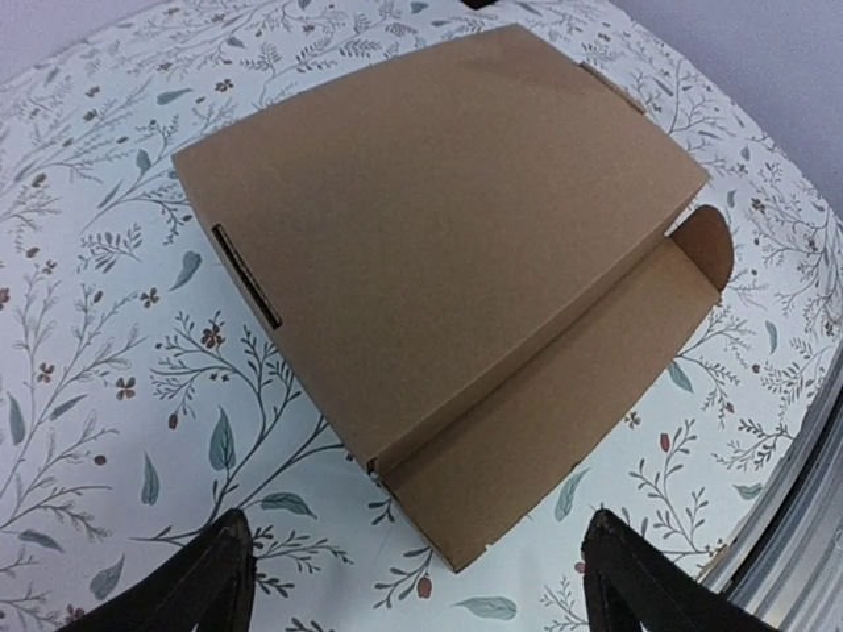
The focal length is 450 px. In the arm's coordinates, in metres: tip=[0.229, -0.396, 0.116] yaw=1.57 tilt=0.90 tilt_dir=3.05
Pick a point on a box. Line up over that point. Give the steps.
Box: pixel (437, 224)
Going straight down, the gripper lands at: (391, 528)
Gap right in the picture ~ 0.013 m
Gap up in the picture ~ 0.124 m
Picture right, in the arm's axes = (cos(yaw), sin(yaw)) = (cos(1.57), sin(1.57)) = (0.001, 1.000)
Picture up, in the arm's axes = (-sin(yaw), cos(yaw)) = (-1.000, 0.001)
Move = gap right * picture right + gap up * picture up = 0.013 * (0.001, 1.000) + 0.124 * (-1.000, 0.001) = (-0.124, 0.013) m
Target = tip + move = (0.229, -0.396) + (-0.124, 0.013) = (0.105, -0.383) m
Length of the move = sqrt((-0.124)**2 + 0.013**2) = 0.125 m
Lined up already (within 0.02 m)? 0.125 >= 0.02, so no
